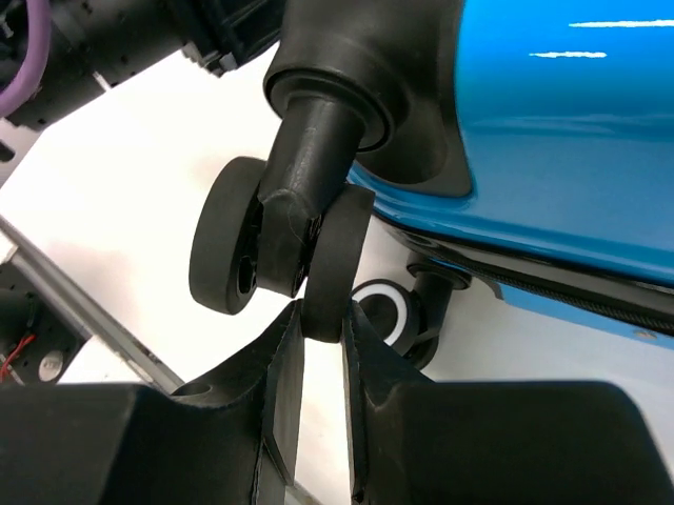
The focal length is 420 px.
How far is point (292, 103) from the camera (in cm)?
12.3
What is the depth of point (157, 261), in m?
0.41
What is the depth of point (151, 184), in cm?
46.0
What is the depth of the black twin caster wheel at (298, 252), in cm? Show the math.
True size ~ 5.1 cm
Endpoints: (196, 225), (356, 268)
Size in the image = sqrt((356 - 196)**2 + (268 - 225)**2) = 166 px
Distance from the camera = focal length * true size / size in the image = 420 * 5.1 / 166 = 12.9 cm
